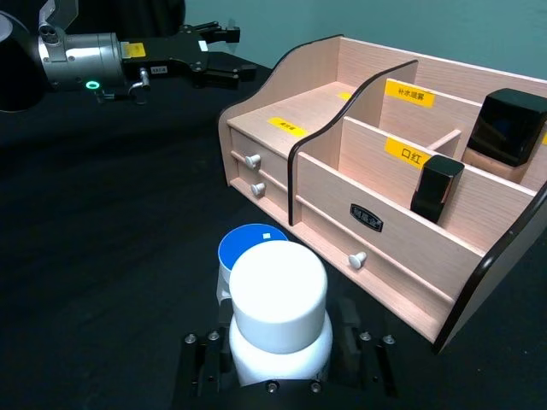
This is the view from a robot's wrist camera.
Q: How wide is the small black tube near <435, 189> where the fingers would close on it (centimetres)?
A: Around 2.0cm, I'd say.
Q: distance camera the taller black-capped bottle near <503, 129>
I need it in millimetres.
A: Roughly 224mm.
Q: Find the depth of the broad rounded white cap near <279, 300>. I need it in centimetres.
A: Somewhere near 11.3cm.
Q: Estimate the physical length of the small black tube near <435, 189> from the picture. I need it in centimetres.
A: I'd say 4.2cm.
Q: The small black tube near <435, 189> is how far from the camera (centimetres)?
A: It's 21.1cm away.
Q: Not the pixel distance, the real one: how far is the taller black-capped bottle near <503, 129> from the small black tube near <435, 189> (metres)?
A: Roughly 0.068m.
